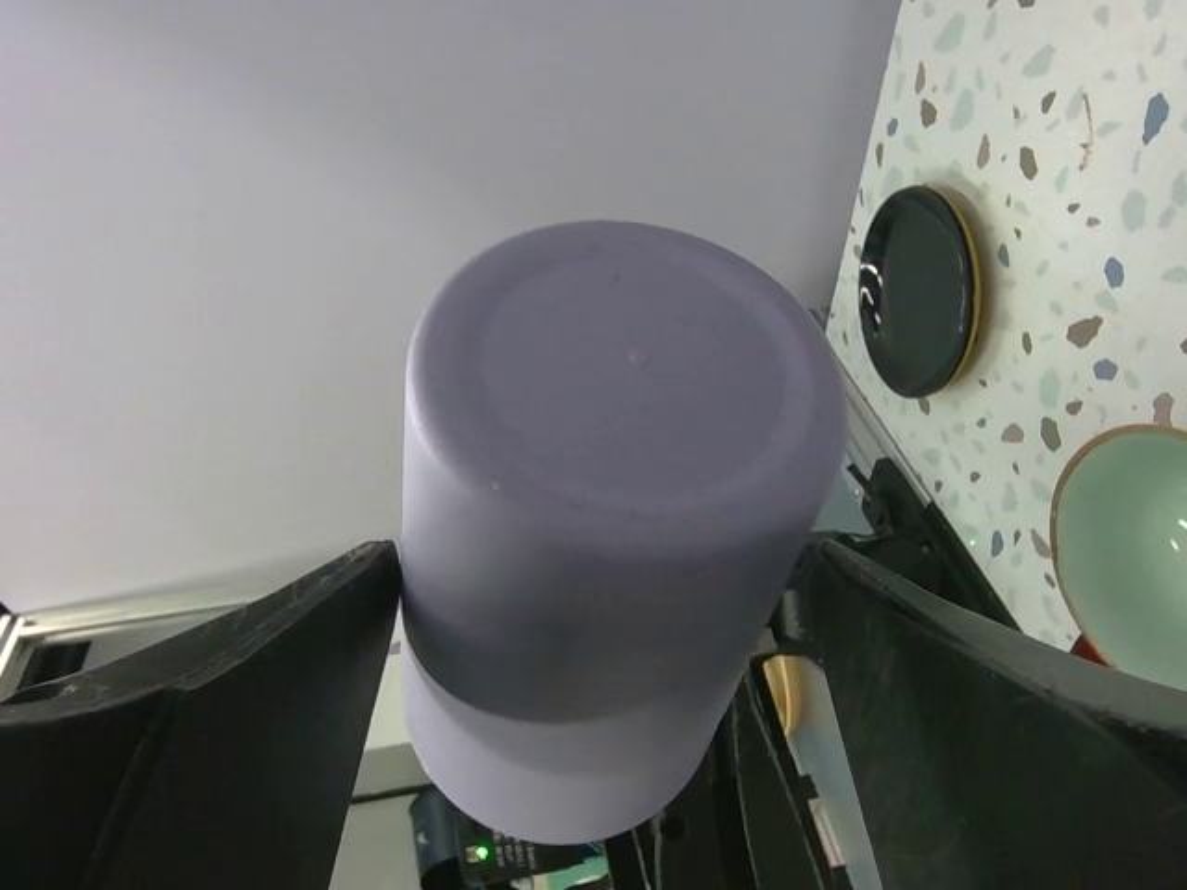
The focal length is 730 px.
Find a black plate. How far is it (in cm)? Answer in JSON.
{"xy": [917, 277], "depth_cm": 53.1}
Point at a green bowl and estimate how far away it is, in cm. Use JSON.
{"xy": [1119, 510], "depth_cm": 34.1}
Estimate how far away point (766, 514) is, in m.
0.091
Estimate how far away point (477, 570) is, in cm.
9.7
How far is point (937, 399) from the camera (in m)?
0.554
